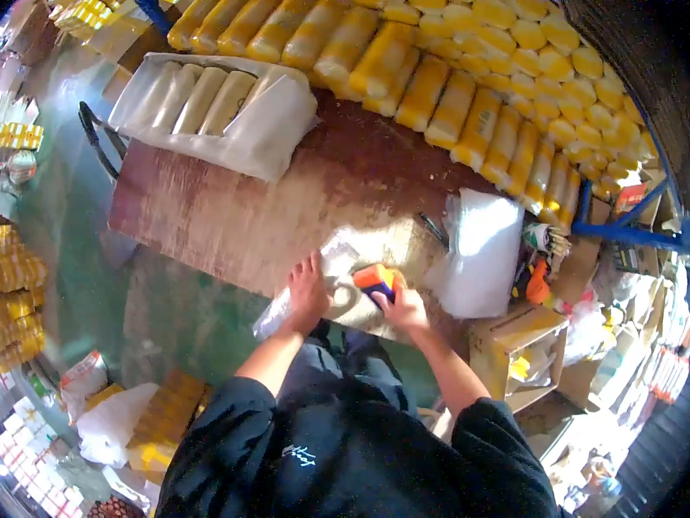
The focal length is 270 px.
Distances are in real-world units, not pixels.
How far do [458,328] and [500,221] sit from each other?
35.3 cm

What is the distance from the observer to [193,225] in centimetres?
65.5

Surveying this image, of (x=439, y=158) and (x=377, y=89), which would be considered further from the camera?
(x=439, y=158)

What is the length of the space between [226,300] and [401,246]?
3.970 ft

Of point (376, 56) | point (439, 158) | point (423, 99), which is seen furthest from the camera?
point (439, 158)

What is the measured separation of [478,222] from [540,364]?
1.592 feet

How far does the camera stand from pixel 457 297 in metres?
0.690

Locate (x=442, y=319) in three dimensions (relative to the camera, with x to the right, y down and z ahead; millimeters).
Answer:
(303, 183, 769)

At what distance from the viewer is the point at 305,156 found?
658mm

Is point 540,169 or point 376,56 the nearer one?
point 376,56

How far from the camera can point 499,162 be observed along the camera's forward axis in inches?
25.09

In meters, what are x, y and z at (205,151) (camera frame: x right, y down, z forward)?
(-0.309, -0.244, 0.502)

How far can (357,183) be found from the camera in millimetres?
676

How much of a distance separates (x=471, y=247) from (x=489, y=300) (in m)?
0.186

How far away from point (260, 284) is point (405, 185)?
484 millimetres

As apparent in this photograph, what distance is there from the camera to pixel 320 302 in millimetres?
567

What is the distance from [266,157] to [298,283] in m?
0.289

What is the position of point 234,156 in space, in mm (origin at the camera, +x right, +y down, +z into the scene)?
(-236, -223, 508)

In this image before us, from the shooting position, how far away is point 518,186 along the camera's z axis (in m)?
0.651

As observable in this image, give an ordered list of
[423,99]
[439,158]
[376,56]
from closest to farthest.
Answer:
1. [376,56]
2. [423,99]
3. [439,158]

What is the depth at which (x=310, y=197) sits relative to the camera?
66.9 cm

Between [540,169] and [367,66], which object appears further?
[540,169]

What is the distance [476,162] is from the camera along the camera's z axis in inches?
25.25
